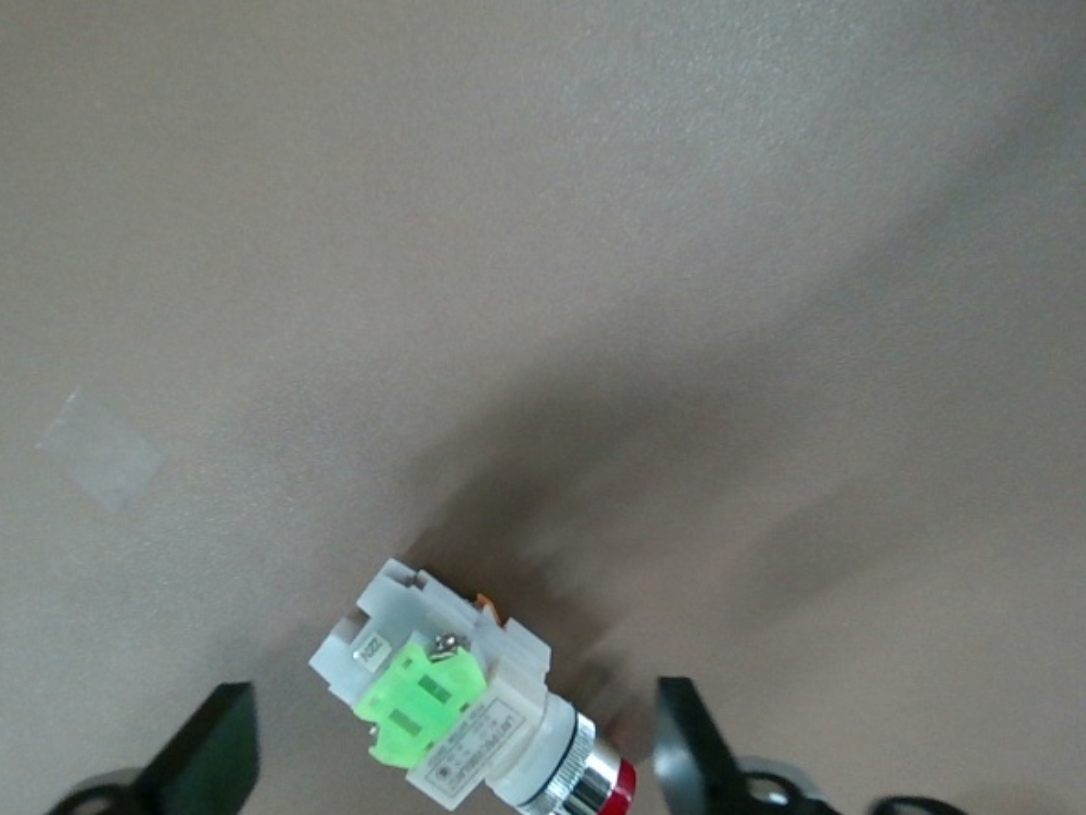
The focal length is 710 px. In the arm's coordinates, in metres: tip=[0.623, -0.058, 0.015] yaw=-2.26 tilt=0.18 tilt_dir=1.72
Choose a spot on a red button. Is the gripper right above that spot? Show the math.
Red button: pixel (480, 715)
Spot straight below the gripper: (461, 699)
Gap right in the picture ≈ 0.005 m
Gap up in the picture ≈ -0.003 m
Picture right, in the arm's axes = (cos(yaw), sin(yaw)) = (cos(-2.26), sin(-2.26)) = (-0.636, -0.772)
Picture up, in the arm's axes = (-sin(yaw), cos(yaw)) = (0.772, -0.636)
Move = gap right · picture right + gap up · picture up = 0.005 · (-0.636, -0.772) + (-0.003) · (0.772, -0.636) = (-0.005, -0.002) m
New position = tip + move = (0.623, -0.058) + (-0.005, -0.002) = (0.618, -0.060) m
Length of the move = √((-0.005)² + (-0.002)²) = 0.005 m
Lined up (within 0.02 m)? 0.005 < 0.02, so yes
